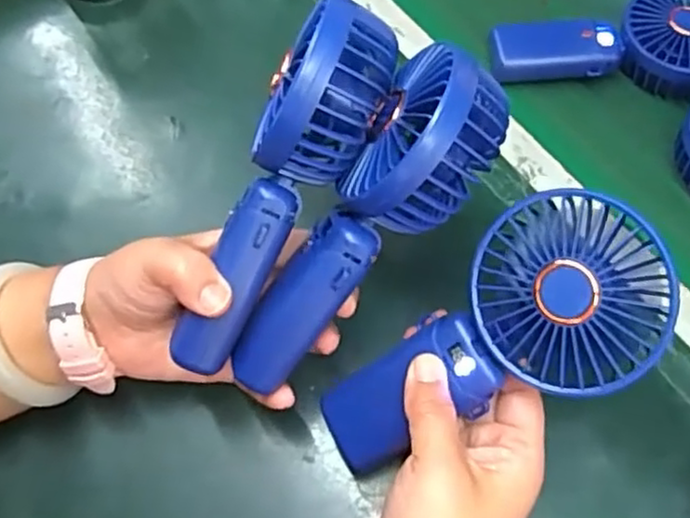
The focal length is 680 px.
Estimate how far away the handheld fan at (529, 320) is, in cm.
31.8
